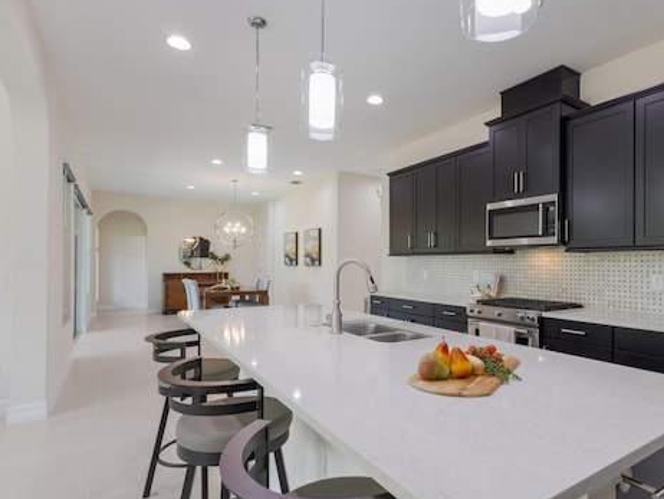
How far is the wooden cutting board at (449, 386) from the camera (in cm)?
130.0
